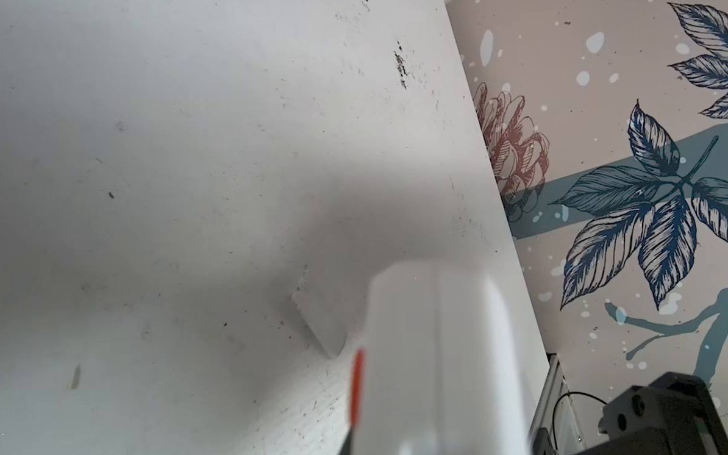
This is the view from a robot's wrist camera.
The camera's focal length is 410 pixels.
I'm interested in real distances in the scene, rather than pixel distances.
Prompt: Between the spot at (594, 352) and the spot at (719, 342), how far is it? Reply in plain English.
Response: It comes to 197 millimeters.

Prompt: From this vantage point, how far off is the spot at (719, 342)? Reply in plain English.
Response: Looks like 620 millimeters.

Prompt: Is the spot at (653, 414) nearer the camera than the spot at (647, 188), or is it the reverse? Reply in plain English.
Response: The spot at (653, 414) sits closer.

